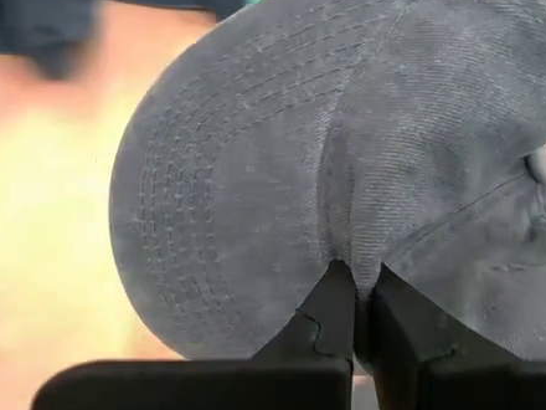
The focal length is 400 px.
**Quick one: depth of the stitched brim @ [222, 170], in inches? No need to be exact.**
Approximately 5 inches.

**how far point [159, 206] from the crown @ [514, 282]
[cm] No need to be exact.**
Somewhere around 12 centimeters.

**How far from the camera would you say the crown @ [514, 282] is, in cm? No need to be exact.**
Roughly 12 centimeters.

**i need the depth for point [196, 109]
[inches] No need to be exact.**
5 inches from the camera.

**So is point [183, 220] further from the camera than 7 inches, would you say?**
No

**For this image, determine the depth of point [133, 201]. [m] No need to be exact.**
I'd say 0.13 meters.

